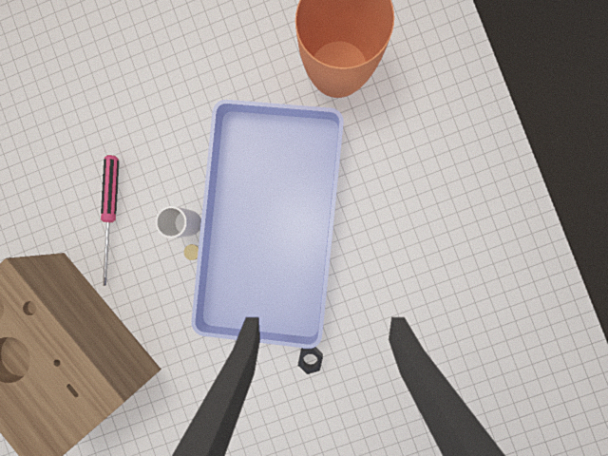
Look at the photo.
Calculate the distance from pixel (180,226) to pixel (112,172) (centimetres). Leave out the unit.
10
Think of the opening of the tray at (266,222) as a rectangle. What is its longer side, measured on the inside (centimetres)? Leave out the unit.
25
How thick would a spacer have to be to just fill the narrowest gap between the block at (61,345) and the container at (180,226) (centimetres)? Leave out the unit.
12
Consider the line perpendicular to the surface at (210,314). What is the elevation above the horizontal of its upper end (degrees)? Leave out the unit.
90
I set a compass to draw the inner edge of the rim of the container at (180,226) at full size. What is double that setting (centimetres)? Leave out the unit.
3
